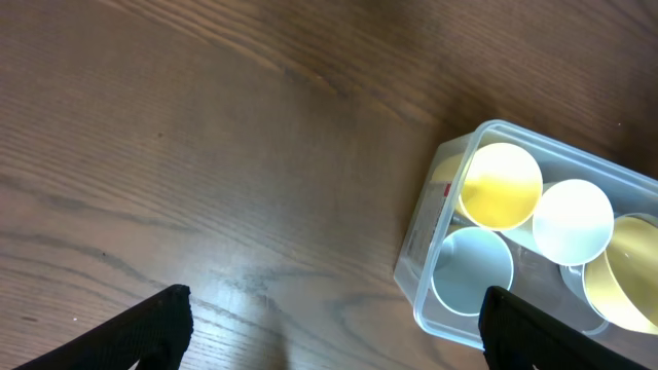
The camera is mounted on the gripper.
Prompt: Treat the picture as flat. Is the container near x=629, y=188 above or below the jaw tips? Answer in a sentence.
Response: In the picture, the container near x=629, y=188 is above the jaw tips.

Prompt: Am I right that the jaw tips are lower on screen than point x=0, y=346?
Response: No.

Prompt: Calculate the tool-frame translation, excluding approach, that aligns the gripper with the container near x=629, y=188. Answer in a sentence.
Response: Go 26.8 cm right and 6.1 cm down.

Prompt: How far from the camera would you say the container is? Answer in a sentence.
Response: The container sits about 29.7 cm away.

